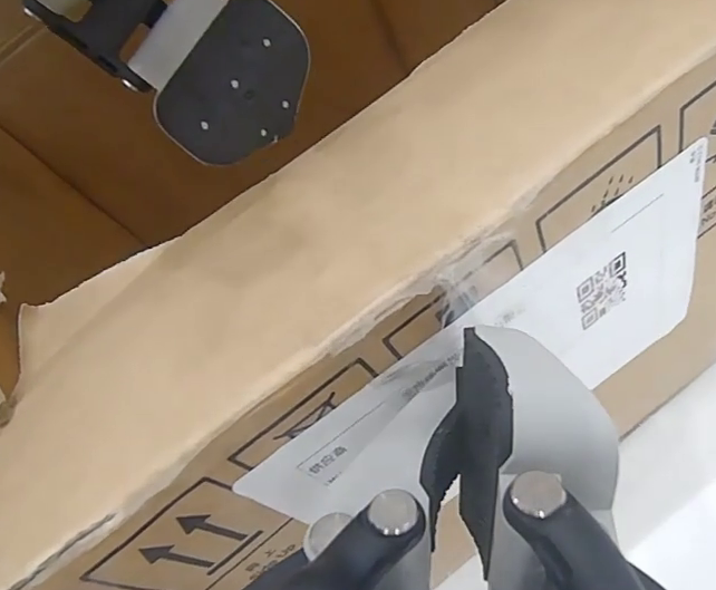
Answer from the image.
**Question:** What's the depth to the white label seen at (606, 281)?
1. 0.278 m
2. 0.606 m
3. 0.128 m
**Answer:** 3.

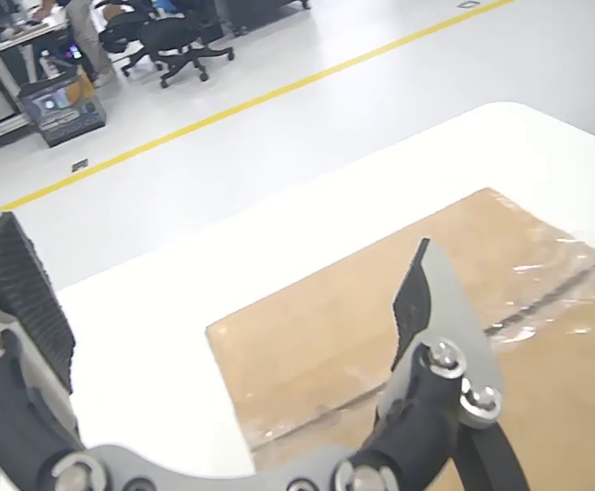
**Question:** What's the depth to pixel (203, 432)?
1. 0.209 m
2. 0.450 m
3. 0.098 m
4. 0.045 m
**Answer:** 2.

